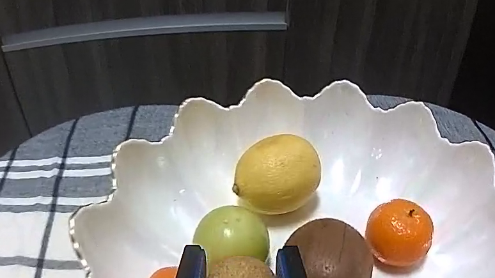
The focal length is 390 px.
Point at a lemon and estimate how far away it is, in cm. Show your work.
Pixel: (277, 174)
Edges: (234, 175), (321, 175)
Size in the image = 321 - 234 = 87 px
Actual size: about 5.9 cm
Distance from the camera = focal length * actual size / size in the image = 390 * 5.9 / 87 = 26.4 cm
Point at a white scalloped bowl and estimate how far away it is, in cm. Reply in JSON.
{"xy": [468, 170], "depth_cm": 25.4}
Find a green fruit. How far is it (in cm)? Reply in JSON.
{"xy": [231, 234], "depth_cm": 22.2}
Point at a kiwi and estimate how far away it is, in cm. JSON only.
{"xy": [331, 264], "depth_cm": 20.2}
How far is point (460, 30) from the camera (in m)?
0.734
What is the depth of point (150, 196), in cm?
25.5
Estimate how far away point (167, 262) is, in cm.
24.5
